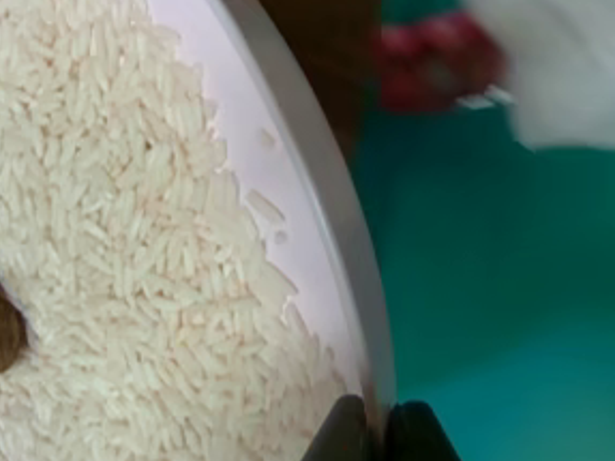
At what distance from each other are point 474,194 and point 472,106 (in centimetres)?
3.2

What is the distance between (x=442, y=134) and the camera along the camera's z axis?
0.247m

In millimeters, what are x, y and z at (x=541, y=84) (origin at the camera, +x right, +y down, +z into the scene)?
(75, -47, 216)

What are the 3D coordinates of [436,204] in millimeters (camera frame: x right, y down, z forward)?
(48, -10, 254)

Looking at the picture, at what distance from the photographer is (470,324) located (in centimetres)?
25.8

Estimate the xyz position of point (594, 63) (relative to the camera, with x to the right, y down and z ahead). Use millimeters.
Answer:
(89, -52, 205)

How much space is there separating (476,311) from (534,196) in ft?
0.162

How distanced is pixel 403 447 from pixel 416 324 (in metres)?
0.194

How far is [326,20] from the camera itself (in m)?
0.262

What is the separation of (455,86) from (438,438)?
6.61 inches

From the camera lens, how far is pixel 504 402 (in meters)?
0.258

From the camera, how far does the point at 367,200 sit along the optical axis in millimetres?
267

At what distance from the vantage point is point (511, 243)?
0.795ft

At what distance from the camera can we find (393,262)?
0.269m

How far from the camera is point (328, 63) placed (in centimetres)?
26.6

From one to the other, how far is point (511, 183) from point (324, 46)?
0.292ft

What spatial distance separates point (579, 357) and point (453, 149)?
8.6 centimetres

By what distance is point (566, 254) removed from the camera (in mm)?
233
